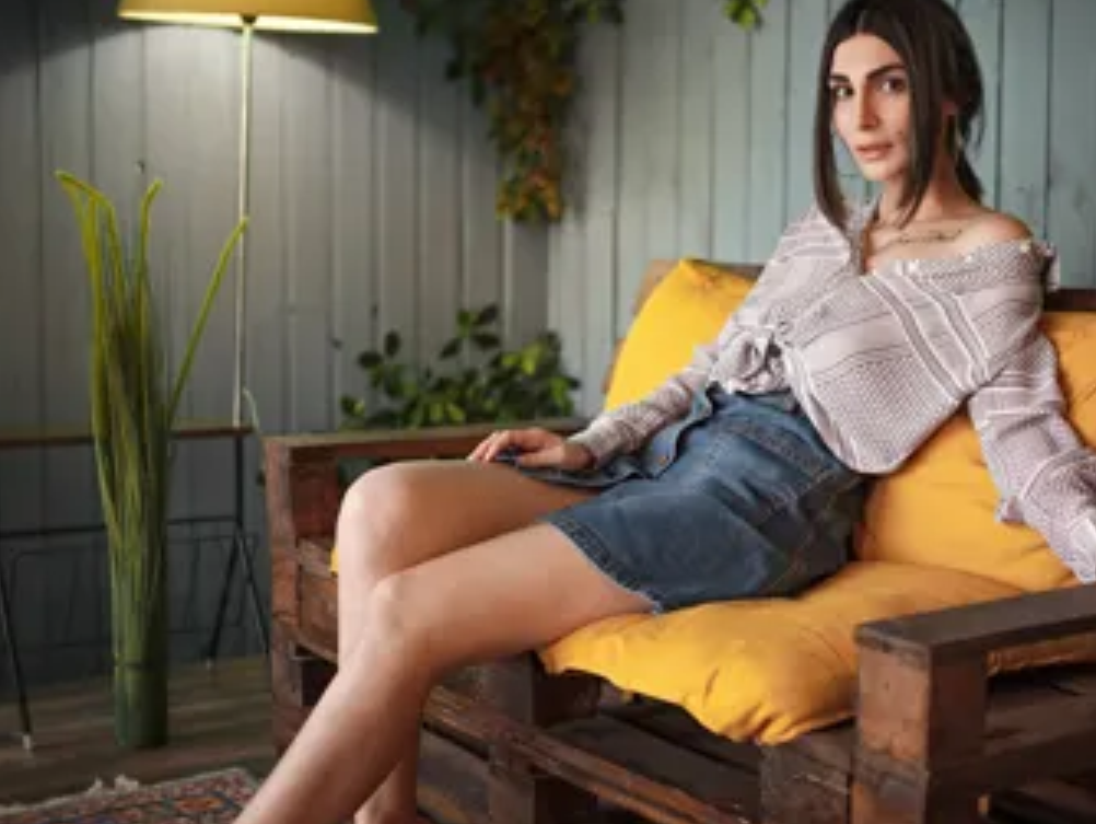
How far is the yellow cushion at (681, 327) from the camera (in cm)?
289.3
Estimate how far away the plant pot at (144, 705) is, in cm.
330.3
